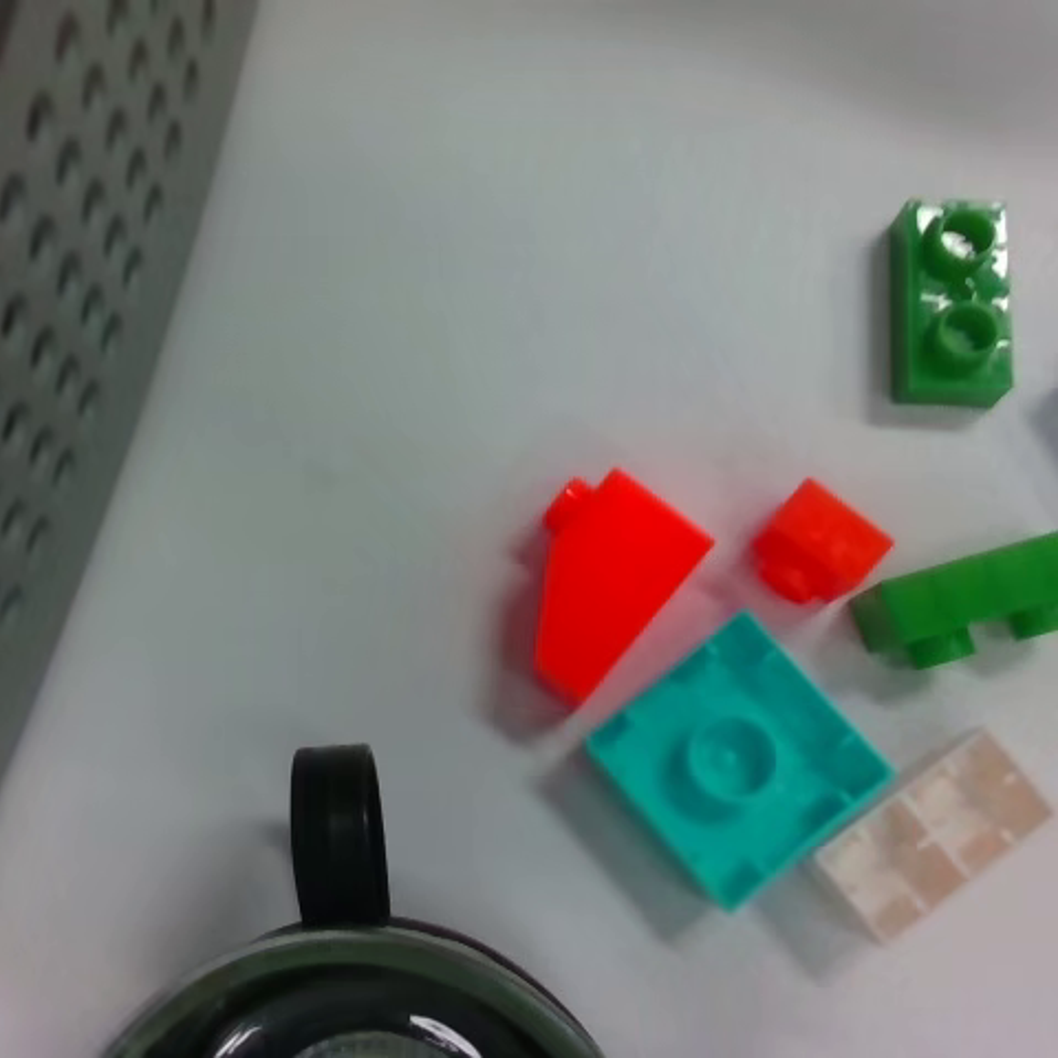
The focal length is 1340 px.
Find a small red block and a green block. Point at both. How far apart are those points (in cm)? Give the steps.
Small red block: pixel (821, 549), depth ≈ 20.5 cm
Green block: pixel (953, 336), depth ≈ 21.6 cm
Difference across the image ≈ 4.2 cm
Depth difference = 21.6 - 20.5 = 1.1 cm
Straight-line distance = sqrt(difference across the image^2 + depth difference^2) = sqrt(4.2^2 + 1.1^2) = 4.3 cm
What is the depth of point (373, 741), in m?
0.22
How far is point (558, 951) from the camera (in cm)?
20.6
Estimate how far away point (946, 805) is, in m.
0.20
